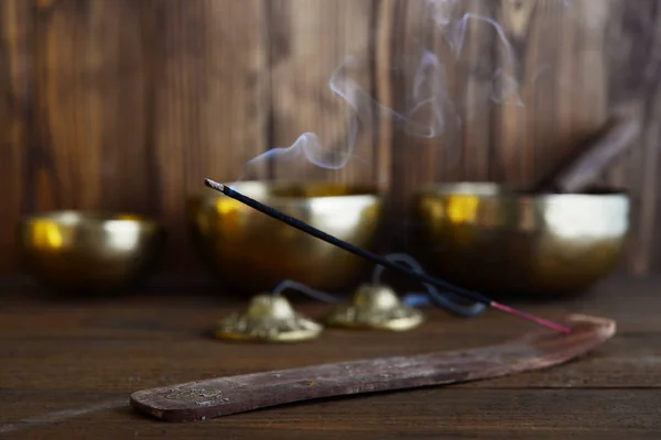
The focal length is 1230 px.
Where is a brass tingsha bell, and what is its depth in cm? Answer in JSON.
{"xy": [268, 322], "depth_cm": 69.5}
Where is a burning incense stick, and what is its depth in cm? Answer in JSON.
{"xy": [379, 259], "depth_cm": 64.8}
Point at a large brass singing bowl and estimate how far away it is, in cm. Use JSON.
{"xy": [522, 238], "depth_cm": 76.3}
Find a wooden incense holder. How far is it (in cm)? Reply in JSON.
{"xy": [371, 374], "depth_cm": 59.6}
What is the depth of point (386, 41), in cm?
87.5
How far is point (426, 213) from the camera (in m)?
0.806
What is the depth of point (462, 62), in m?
0.876
